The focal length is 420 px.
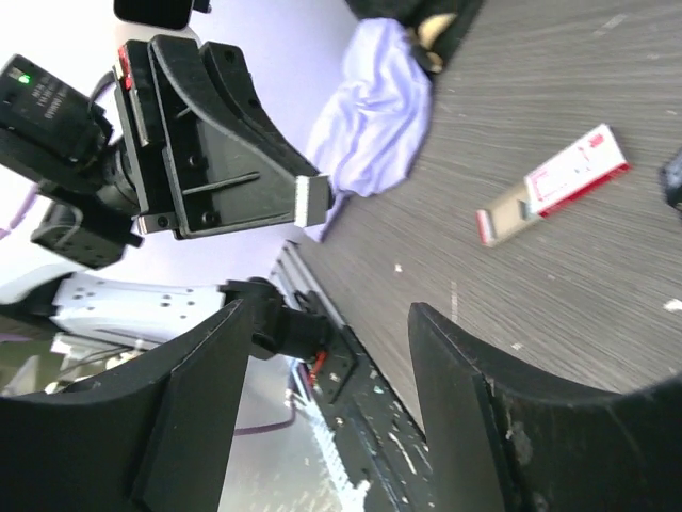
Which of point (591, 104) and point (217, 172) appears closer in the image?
point (217, 172)

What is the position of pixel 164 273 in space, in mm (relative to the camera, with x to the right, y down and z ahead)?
(-329, 25, 805)

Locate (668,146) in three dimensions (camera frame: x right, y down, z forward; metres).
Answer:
(0.216, -0.074, 0.269)

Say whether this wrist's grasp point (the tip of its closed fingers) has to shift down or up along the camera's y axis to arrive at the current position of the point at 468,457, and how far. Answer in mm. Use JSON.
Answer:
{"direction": "down", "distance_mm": 23}

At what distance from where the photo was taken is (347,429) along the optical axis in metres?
0.466

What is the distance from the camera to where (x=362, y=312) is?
1.726ft

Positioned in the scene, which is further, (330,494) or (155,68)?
(330,494)

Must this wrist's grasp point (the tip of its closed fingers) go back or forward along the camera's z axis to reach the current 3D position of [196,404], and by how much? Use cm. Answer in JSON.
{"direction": "back", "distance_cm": 5.5}

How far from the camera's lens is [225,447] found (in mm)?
118

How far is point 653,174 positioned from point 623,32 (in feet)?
0.441

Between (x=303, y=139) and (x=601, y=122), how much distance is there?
552 mm

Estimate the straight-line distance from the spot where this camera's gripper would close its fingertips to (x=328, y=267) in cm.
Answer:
50.2

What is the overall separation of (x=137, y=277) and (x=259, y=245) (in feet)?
0.778

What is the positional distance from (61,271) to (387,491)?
367mm

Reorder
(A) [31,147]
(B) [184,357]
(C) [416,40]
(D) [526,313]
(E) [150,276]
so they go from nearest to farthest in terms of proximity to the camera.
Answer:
(B) [184,357]
(A) [31,147]
(D) [526,313]
(C) [416,40]
(E) [150,276]

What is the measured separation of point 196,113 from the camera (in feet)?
0.637

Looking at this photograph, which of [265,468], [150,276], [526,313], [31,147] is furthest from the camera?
[150,276]

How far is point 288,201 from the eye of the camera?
0.183 meters

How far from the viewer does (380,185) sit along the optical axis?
57.1 cm

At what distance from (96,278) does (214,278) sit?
345mm

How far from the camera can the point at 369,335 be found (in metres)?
0.495

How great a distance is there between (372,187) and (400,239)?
4.33 inches

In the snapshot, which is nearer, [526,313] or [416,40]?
[526,313]

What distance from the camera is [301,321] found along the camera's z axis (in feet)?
1.779

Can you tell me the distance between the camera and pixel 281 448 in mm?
586

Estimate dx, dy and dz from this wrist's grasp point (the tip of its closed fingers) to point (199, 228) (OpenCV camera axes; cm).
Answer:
(-6.7, -3.4, 6.5)

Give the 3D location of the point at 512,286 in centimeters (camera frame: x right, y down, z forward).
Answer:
(14.5, 2.1, 34.1)
